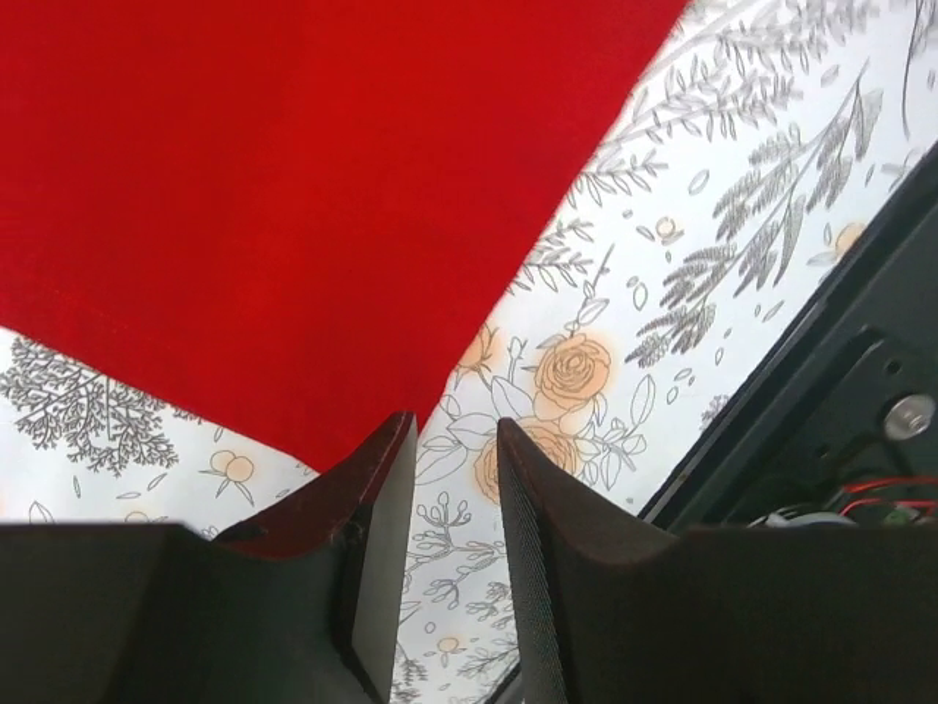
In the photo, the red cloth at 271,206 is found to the left of the gripper.
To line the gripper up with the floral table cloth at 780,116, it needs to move 9.9 cm to the right.
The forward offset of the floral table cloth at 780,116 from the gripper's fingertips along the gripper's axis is 8.6 cm.
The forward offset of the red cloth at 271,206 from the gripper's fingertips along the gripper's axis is 5.8 cm.
